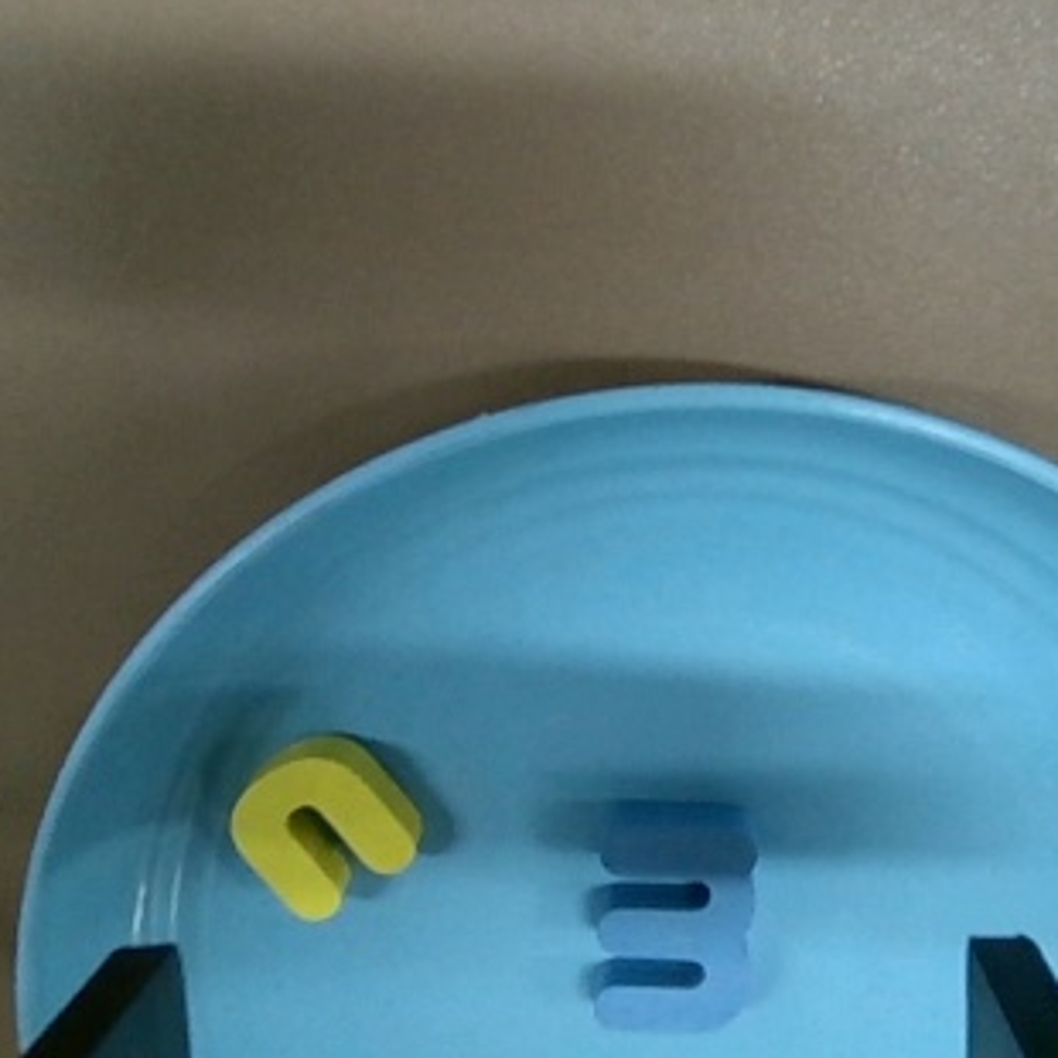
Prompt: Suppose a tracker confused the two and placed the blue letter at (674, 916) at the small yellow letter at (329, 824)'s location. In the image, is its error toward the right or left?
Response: left

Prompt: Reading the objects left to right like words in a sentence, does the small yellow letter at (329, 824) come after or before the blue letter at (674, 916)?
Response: before

